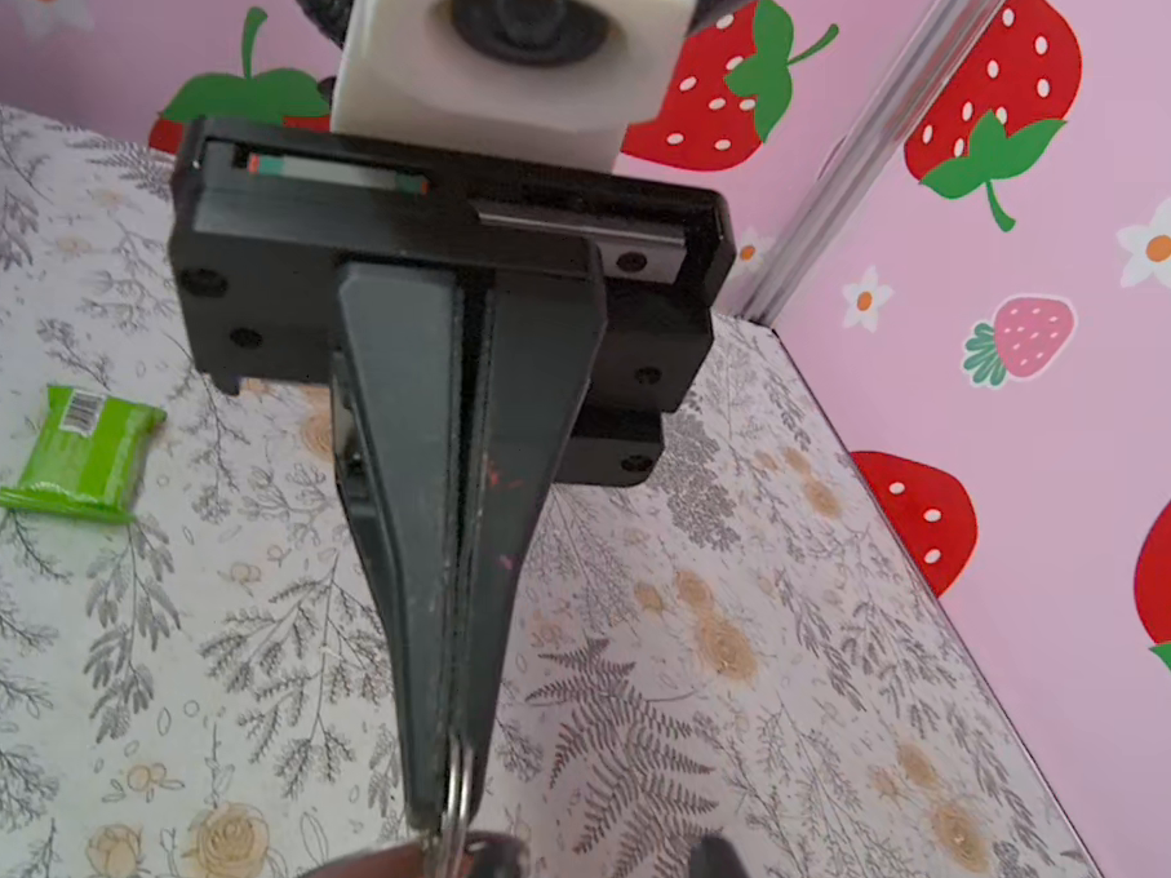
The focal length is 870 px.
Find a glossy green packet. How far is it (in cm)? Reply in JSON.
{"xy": [89, 448], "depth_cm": 40.5}
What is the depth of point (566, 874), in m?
0.387
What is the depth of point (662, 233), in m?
0.169
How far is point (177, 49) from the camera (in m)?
0.642
